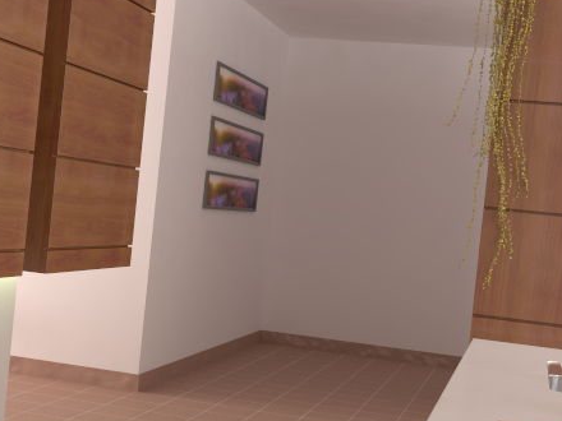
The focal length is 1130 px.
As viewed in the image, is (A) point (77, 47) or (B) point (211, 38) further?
(B) point (211, 38)

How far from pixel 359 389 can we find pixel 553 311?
129 inches

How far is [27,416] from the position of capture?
534 centimetres

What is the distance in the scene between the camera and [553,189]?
4.21 metres

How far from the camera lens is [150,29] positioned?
16.1 feet

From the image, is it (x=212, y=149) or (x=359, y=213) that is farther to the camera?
(x=359, y=213)

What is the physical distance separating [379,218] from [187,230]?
250cm

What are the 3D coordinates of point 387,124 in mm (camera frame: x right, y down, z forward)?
(837, -681, 9084)

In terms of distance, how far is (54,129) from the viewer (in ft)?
13.3

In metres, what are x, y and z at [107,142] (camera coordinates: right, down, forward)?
(-0.70, -0.28, 4.54)

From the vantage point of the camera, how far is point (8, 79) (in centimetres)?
362

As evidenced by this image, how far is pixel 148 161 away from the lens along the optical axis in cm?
635

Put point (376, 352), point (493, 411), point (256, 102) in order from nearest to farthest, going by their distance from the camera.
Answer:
point (493, 411) → point (256, 102) → point (376, 352)

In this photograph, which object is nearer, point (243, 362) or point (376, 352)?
point (243, 362)

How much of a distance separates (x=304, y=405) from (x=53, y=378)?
4.79ft

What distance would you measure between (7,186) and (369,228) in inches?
223

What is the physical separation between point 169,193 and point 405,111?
305 centimetres

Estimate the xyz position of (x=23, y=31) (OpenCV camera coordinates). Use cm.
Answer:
(-85, -59, 370)

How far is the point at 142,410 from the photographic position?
5834 millimetres

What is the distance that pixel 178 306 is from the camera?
697cm

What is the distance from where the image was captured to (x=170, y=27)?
20.8 ft

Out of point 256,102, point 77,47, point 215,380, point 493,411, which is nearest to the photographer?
point 493,411

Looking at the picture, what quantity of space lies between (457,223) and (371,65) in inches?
56.3
